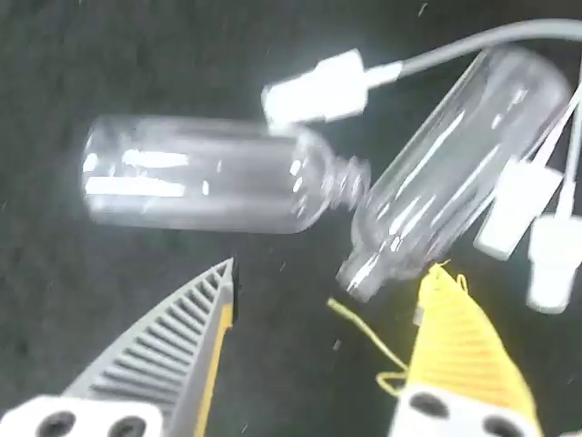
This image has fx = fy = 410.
Input: Before I go further, how long is the slanted bottle at (x=454, y=173)? No need to be exact.
Output: ~0.14 metres
Input: 0.02 metres of clearance, enough for the slanted bottle at (x=454, y=173)?
Output: Nope
Input: What's the as-the-crow-flies distance from the slanted bottle at (x=454, y=173) to the flat-lying bottle at (x=208, y=173)? No need to be exact.
Output: ~0.11 metres
